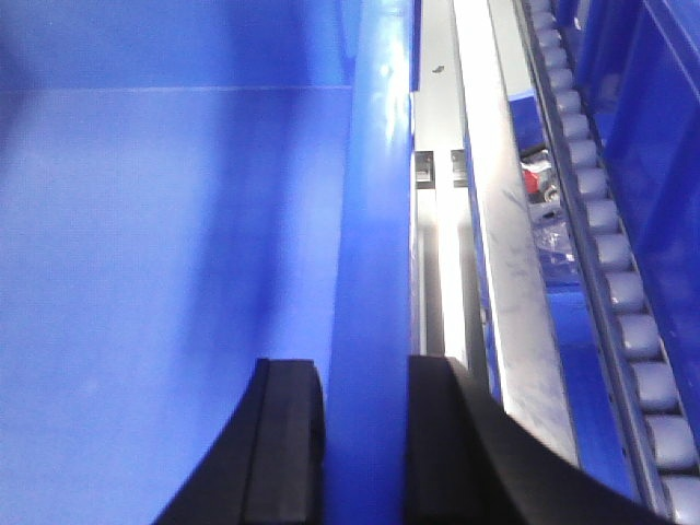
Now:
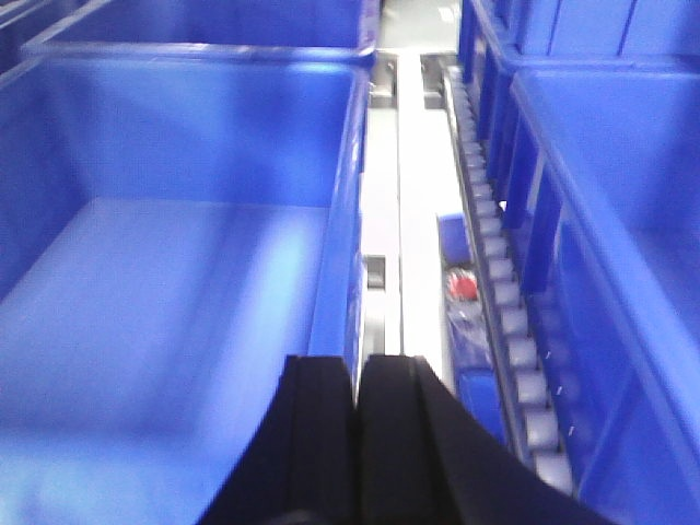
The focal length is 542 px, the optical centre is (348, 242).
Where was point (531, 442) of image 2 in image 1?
[657, 452]
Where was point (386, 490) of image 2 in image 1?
on the gripper
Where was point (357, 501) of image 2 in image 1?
on the gripper
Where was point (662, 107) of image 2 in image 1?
out of view
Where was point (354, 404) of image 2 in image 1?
on the gripper
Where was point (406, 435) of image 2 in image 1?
on the gripper
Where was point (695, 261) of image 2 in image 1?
out of view
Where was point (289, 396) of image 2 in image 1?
on the gripper
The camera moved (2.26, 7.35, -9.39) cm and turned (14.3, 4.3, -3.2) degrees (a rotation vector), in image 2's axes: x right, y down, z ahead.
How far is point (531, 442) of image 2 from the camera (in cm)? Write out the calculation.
In image 1: (657, 452)
Lens distortion: small
Without the rotation = (657, 452) rotated by (-14.3, -4.3, 3.2) degrees = (628, 634)
Parallax in y = 634 − 442 = 192 px
Pixels from centre = 634 − 242 = 392 px
Depth = (focal length × move down − pixels from centre × move ahead) ÷ parallax = (542 × 7.35 − 392 × (-9.39)) ÷ 192 = (3983.7 − (-3680.88)) ÷ 192 = 7664.58 ÷ 192 = 39.9 cm
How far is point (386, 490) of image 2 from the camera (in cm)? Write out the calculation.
In image 1: it moves with the camera, so can't triangulate
Depth ≈ 7.9 cm
